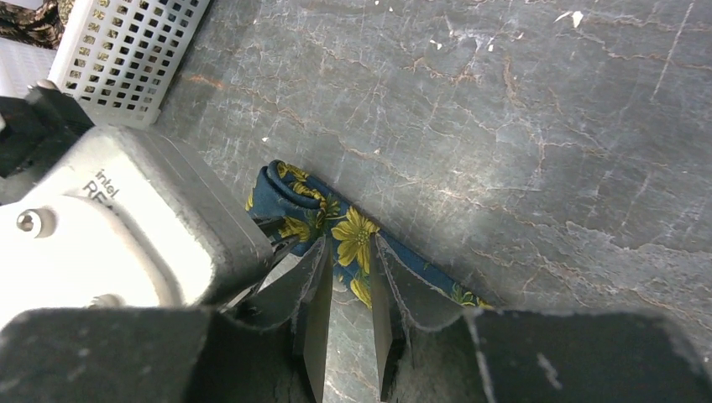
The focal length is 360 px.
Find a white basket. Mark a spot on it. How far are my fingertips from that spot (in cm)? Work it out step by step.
Where the fingertips would meet: pixel (350, 243), depth ≈ 15.0 cm
White basket: pixel (127, 37), depth ≈ 30.3 cm
Forward = object depth - fingertip depth = 30.3 - 15.0 = 15.3 cm
Right of the fingertips ≈ -19.0 cm
Down from the fingertips ≈ -15.6 cm
Straight-line distance = √(forward² + right² + down²) = √(15.3² + (-19.0)² + (-15.6)²) = 29.0 cm
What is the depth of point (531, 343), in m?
0.032
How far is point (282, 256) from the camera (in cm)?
21.0
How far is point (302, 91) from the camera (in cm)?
27.8
